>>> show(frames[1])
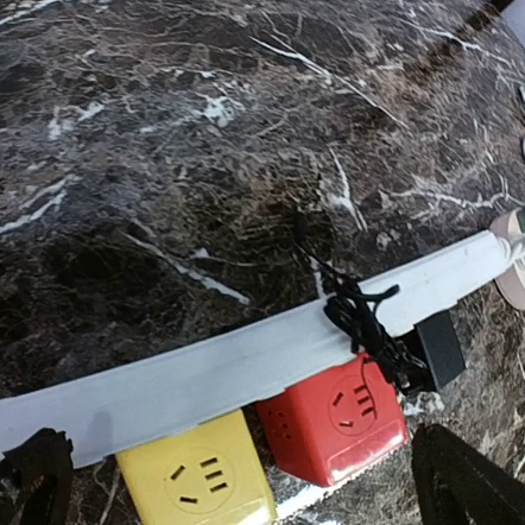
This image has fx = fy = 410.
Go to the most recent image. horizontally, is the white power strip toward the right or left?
Left
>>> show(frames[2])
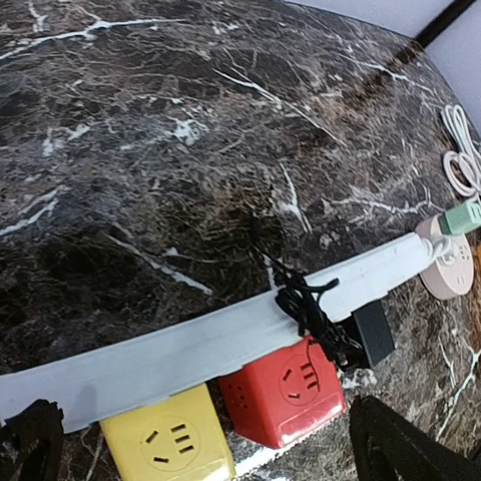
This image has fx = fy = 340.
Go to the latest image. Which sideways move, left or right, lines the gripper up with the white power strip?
Left
